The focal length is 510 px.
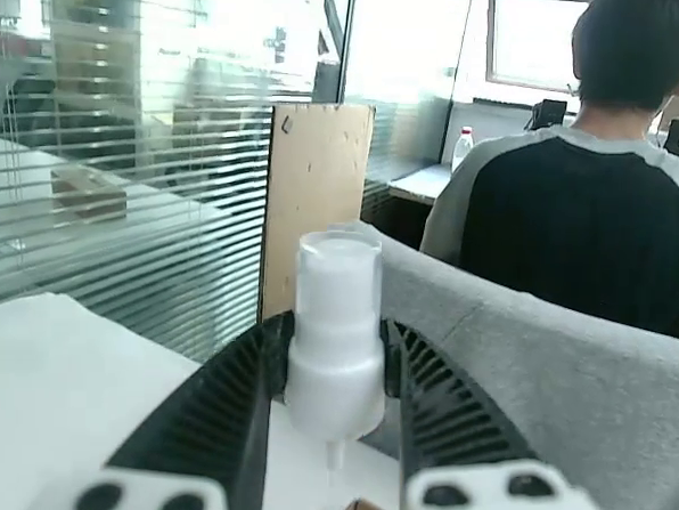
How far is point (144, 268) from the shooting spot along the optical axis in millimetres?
941

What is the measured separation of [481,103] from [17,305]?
175.6 cm

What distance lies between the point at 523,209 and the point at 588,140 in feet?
0.44

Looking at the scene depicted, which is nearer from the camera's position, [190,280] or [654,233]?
[654,233]

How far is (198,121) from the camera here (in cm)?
93.8

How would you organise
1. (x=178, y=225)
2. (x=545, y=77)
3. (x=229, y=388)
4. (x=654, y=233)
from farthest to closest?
(x=545, y=77), (x=178, y=225), (x=654, y=233), (x=229, y=388)

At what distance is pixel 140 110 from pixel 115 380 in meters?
0.45

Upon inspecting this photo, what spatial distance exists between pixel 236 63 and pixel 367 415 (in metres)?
0.95

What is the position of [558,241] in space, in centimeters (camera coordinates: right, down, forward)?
(31.9, -2.0, 73.7)

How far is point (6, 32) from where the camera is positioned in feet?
2.11

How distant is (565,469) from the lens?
46.2 centimetres

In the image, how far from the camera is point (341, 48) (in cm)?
120.7

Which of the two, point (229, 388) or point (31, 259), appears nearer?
point (229, 388)

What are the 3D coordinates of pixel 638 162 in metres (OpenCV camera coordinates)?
(0.420, -0.130, 0.707)

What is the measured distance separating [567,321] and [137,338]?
0.51 metres

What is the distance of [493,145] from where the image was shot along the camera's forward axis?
0.80m

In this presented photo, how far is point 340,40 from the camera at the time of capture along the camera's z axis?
3.926 ft

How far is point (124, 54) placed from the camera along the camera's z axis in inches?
30.71

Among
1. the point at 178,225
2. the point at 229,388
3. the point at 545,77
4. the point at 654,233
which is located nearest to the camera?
the point at 229,388

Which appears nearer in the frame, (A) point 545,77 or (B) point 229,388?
(B) point 229,388

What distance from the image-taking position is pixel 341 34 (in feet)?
3.91

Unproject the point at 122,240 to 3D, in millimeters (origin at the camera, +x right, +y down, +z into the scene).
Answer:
(-366, -25, 884)
